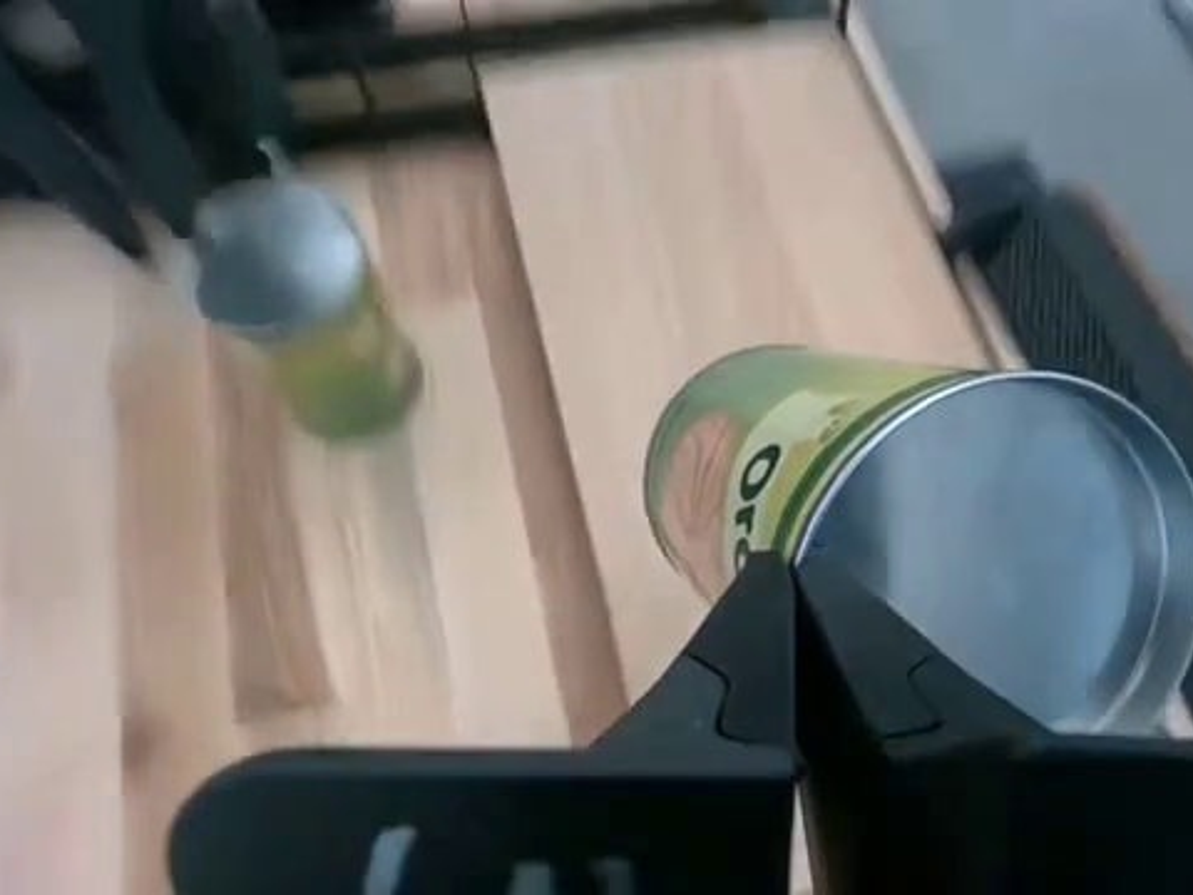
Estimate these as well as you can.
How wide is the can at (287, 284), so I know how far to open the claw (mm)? 51 mm, roughly.
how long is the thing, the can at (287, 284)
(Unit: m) 0.114 m or so.
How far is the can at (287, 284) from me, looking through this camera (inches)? Roughly 11.4 in.
